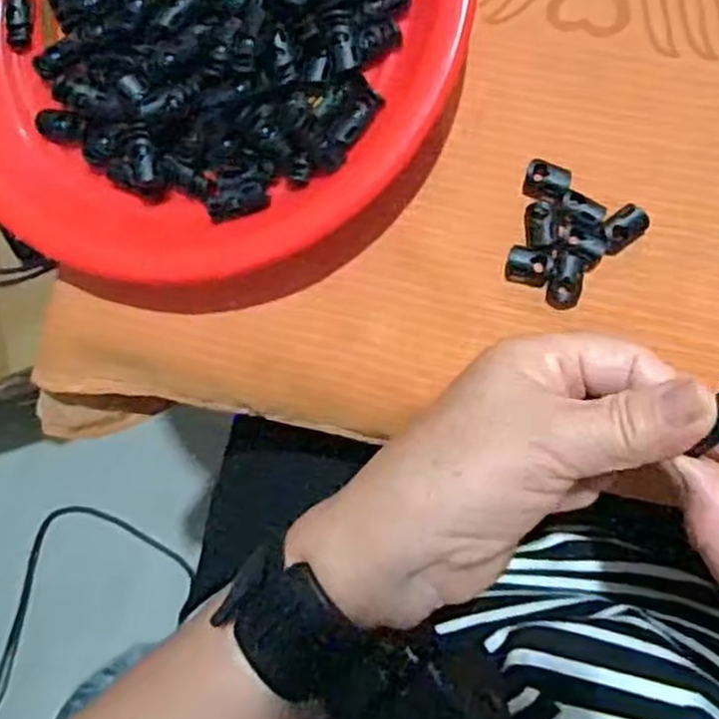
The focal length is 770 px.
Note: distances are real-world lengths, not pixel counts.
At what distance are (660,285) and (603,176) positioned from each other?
5.5 cm

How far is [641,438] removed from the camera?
248 millimetres

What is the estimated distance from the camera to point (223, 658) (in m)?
0.284

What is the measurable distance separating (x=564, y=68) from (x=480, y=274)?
0.103m

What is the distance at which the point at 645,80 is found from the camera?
322 mm

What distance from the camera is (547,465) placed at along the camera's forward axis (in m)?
0.249

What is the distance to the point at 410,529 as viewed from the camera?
250 millimetres

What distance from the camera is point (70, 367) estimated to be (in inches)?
15.09

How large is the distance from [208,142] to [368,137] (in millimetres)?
70

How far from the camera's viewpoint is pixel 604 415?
0.819ft

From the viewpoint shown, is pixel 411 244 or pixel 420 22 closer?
pixel 420 22

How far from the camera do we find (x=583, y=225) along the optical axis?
0.323m

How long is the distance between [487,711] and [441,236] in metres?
0.187

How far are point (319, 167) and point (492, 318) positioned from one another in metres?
0.101

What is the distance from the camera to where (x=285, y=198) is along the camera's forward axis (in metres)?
0.332

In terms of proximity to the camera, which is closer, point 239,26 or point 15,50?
point 239,26

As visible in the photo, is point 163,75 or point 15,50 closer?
point 163,75

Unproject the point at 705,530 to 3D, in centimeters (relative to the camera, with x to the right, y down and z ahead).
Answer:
(11.2, 5.4, 24.9)

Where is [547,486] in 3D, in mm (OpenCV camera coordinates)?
(61, 40, 251)

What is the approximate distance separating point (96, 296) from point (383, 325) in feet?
0.445

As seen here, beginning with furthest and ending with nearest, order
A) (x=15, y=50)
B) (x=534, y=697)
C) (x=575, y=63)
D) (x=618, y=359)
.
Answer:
(x=15, y=50), (x=575, y=63), (x=534, y=697), (x=618, y=359)

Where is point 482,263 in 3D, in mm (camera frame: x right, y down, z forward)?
(55, -43, 339)

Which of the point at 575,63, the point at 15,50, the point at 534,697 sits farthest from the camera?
the point at 15,50
